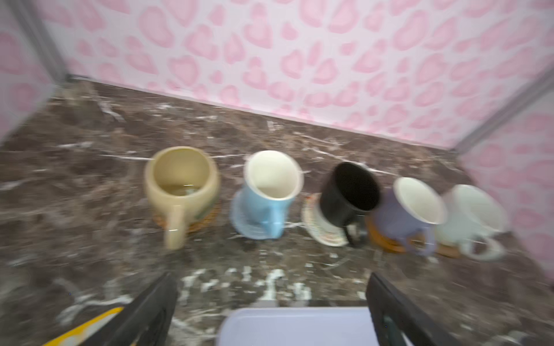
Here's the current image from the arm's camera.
- Does the black mug at 351,195 sit on the left-hand side of the gripper in this picture?
- Nope
- Does the rounded beige-yellow mug at 181,173 sit on the left-hand side of the gripper in this picture?
- Yep
- How far must you still advance to be level with the black mug at 351,195, in cm? Tell me briefly.
- Looks like 24.9 cm.
- Along the direction of approach, how far does the rounded beige-yellow mug at 181,173 lie ahead of the tips, in cm? Tell me briefly.
- 22.5 cm ahead.
